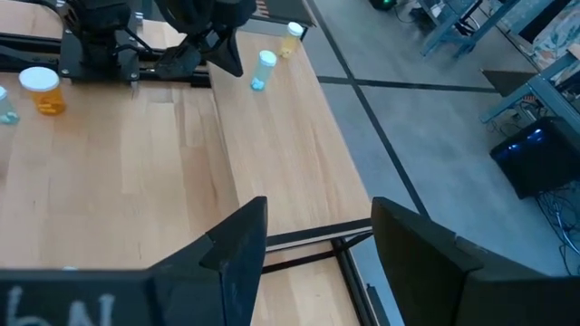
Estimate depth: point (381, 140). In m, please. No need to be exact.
2.00 metres
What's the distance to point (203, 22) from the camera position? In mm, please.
363 millimetres
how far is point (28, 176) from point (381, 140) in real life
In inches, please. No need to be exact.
74 inches
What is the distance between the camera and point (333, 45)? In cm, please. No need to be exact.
248 centimetres
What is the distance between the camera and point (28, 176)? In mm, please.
421 millimetres
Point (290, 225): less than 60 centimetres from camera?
Yes
